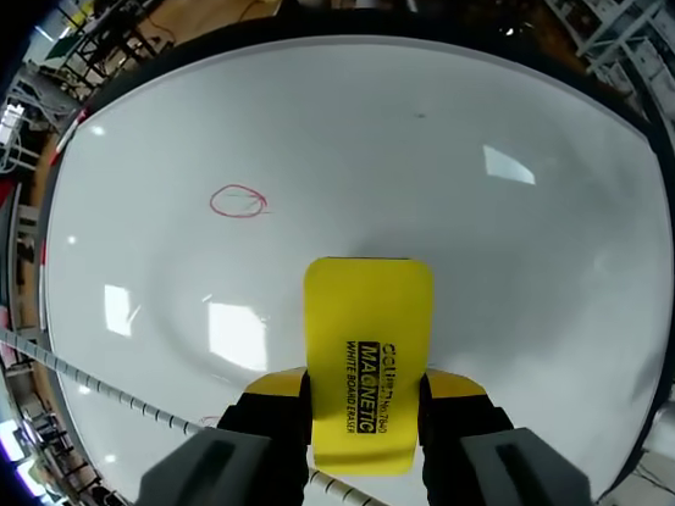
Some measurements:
Estimate the camera's range to the eraser located at [369, 327]. Measure in m. Digits only.

0.088

How far off is the red circle located at [238, 203] from whoever took this picture? Measure in m. Digits only.

0.155

what depth is pixel [231, 390] at
Measure in m. Digits only.

0.145

How far does the camera sit from pixel [427, 227]? Measure in m. Digits only.

0.143

Next, the distance between the red circle located at [238, 203] and the eraser located at [369, 327]. Measure in m. Digits only.

0.116

How far back from the lens is pixel [394, 239]? Measure in m. Digits only.

0.144

Is the separation between pixel [375, 407] and the camera under 0.2m?

Yes.

